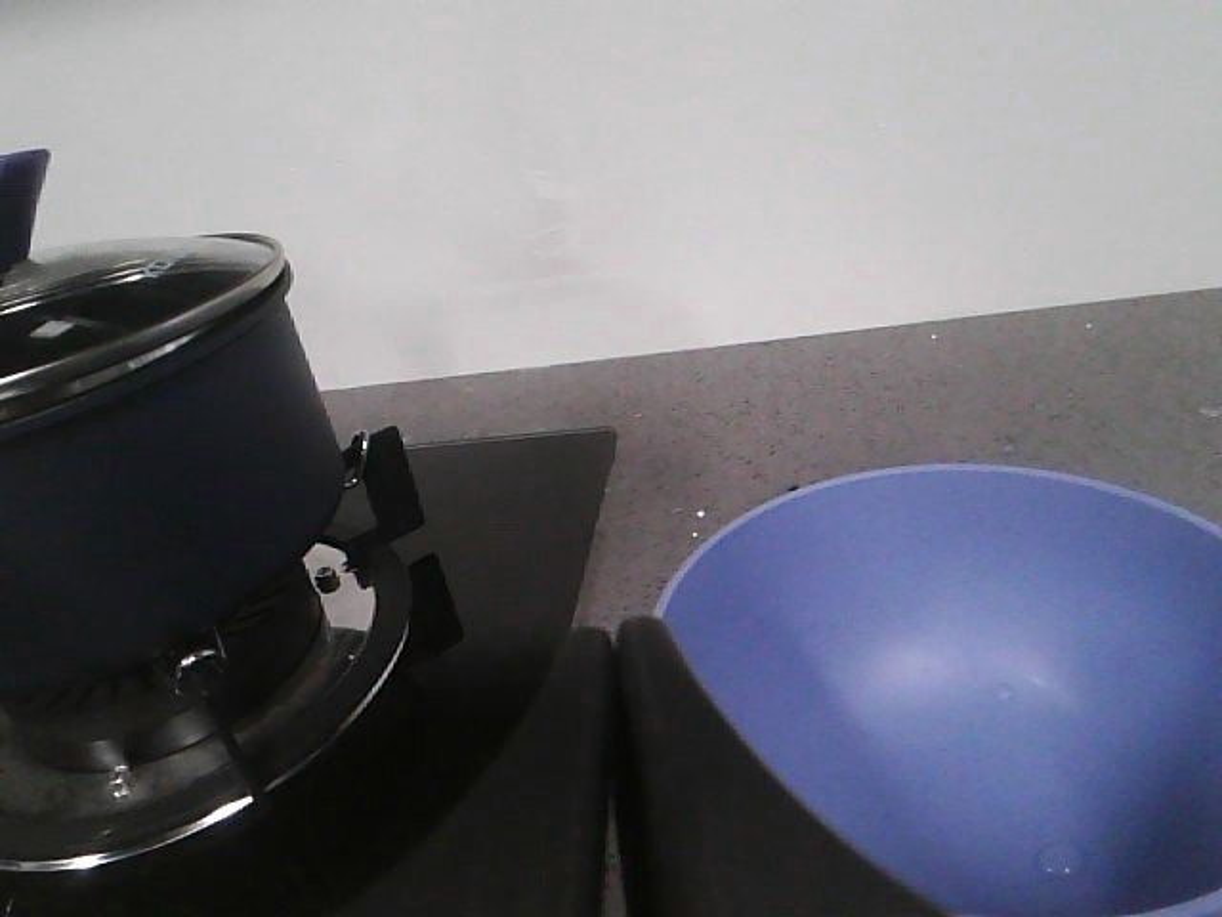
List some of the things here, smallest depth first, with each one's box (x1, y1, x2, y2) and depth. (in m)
1. dark blue cooking pot: [0, 151, 344, 701], 0.263 m
2. blue plastic bowl: [659, 464, 1222, 917], 0.281 m
3. black gas stove: [0, 430, 615, 917], 0.322 m

